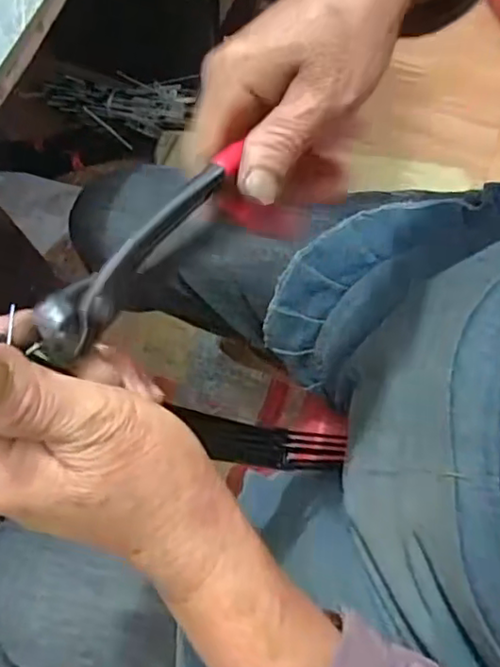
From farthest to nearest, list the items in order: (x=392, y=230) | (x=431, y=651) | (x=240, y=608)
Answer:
(x=392, y=230), (x=431, y=651), (x=240, y=608)

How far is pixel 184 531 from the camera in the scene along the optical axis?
0.729 ft

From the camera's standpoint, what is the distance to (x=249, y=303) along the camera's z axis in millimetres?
543

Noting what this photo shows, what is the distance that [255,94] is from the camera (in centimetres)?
23.7

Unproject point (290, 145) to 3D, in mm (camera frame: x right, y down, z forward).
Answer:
(16, -77, 242)

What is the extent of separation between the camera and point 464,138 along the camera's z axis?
127.0 centimetres

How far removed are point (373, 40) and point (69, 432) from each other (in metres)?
0.191

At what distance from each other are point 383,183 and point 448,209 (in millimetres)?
779

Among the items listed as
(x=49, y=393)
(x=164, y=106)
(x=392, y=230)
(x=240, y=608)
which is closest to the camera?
(x=49, y=393)

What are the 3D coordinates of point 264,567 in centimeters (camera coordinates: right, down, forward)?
(0.3, 7.7, 23.4)

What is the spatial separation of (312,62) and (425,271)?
0.270 metres

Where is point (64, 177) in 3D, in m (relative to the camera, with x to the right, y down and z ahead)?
(-0.389, -0.328, 1.197)

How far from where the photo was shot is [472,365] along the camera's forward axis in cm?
34.4

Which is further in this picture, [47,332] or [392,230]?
[392,230]

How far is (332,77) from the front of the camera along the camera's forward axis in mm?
235

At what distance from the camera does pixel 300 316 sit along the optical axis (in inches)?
20.50

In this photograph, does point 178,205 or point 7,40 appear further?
point 7,40

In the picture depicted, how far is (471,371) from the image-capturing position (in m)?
0.344

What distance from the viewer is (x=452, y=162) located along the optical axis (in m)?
1.242

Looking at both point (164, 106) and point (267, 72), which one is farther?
point (164, 106)

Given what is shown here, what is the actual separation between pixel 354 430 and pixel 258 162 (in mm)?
257

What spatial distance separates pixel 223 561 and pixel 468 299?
213 millimetres
